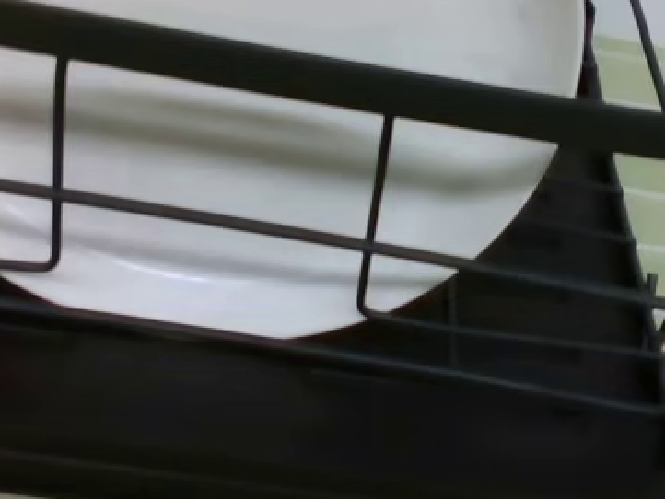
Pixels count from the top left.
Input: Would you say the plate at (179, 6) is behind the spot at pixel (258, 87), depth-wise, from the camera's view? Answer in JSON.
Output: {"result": true}
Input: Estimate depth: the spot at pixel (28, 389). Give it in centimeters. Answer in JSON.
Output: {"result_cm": 30.9}
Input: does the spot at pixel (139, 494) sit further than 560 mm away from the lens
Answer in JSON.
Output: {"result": false}
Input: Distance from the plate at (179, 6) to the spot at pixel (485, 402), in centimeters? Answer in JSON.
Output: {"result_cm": 14.4}
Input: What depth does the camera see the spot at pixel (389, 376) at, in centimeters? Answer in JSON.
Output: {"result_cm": 33.4}
